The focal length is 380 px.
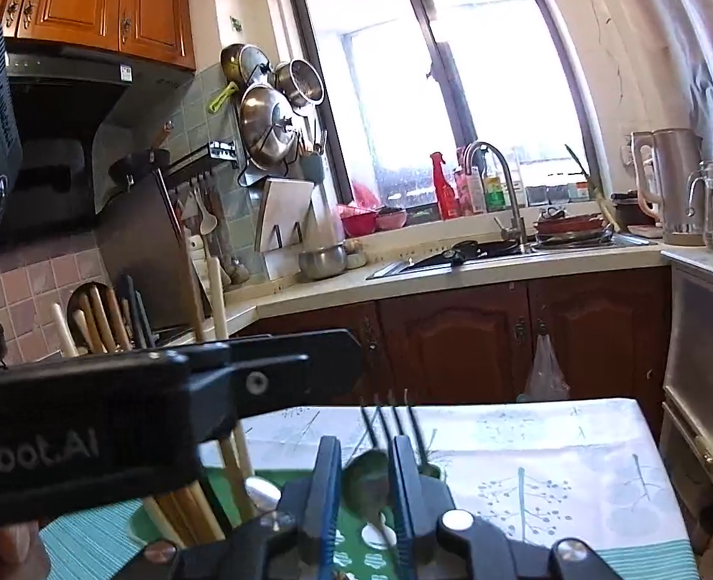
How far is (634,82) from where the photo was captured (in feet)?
3.115

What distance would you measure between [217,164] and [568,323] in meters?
1.131

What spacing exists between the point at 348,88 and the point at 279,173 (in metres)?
0.622

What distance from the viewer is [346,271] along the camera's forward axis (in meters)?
1.330

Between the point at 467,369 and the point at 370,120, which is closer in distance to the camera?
the point at 467,369

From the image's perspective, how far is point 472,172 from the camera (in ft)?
4.370

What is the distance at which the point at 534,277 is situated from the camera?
798 millimetres

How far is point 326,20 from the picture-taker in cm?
150.1

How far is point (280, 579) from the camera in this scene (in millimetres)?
57

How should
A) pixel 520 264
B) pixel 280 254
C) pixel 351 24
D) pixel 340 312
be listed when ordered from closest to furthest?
pixel 520 264 < pixel 340 312 < pixel 280 254 < pixel 351 24

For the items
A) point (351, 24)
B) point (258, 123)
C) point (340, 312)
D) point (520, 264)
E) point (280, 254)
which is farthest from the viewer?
point (351, 24)

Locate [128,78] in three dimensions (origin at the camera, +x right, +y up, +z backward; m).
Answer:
(-0.685, 0.678, -0.879)

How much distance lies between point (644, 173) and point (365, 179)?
111.3 centimetres

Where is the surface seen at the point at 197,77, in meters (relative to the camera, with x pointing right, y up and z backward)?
(-0.560, 0.785, -1.134)

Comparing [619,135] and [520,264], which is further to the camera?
[619,135]

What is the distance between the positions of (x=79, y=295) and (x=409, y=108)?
56.41 inches

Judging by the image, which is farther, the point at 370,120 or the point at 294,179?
the point at 370,120

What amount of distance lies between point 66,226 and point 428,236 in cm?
126.6

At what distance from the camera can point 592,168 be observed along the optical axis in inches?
47.82

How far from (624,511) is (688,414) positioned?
0.586 m

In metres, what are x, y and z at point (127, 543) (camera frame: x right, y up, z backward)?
(-0.246, -0.253, -0.279)

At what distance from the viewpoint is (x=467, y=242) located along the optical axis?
128.7 cm

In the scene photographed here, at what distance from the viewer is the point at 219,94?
1122 mm
